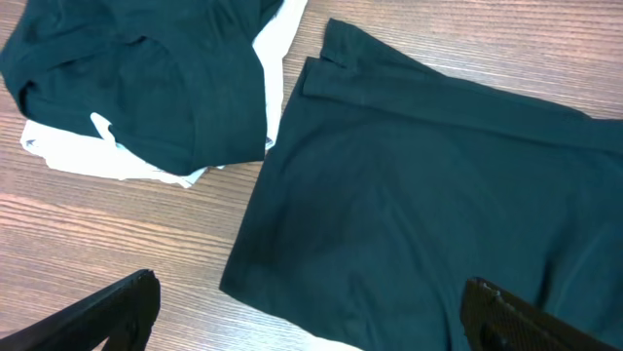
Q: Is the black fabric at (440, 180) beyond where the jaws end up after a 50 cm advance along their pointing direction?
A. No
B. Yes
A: A.
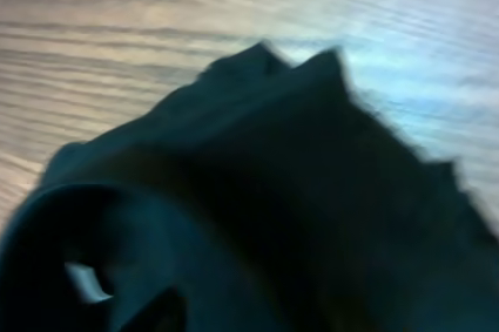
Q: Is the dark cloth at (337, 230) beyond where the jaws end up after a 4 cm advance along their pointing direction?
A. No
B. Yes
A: B.
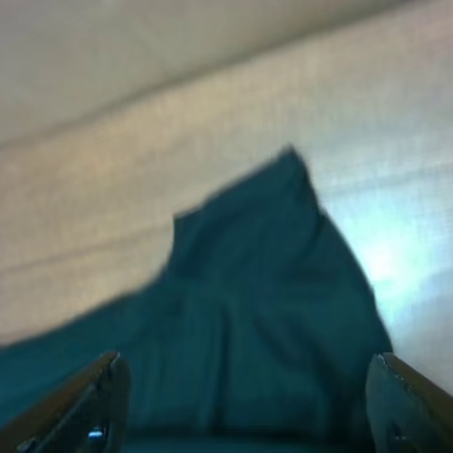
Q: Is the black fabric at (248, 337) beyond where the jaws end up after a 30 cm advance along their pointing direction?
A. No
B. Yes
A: A.
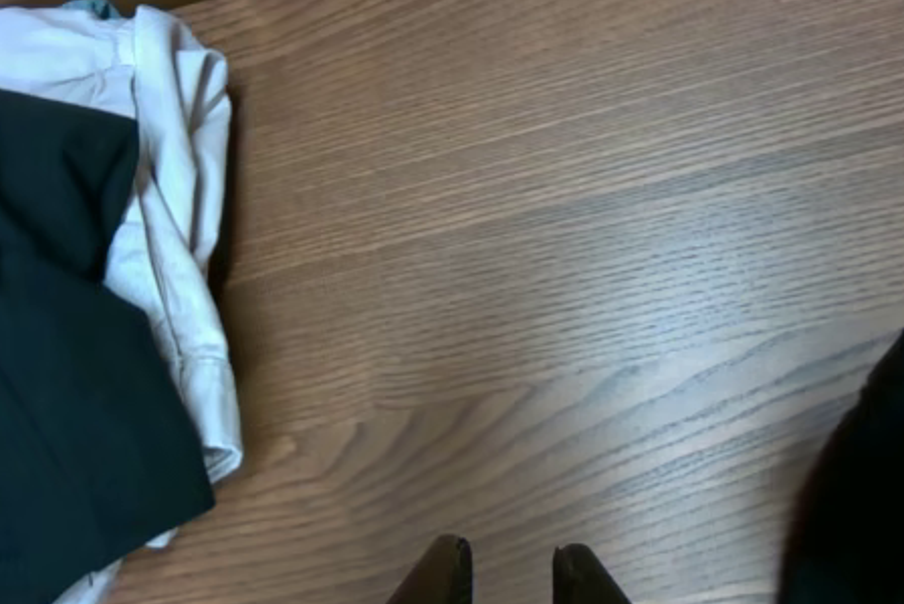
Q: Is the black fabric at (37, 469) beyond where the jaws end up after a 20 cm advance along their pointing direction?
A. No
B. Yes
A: A.
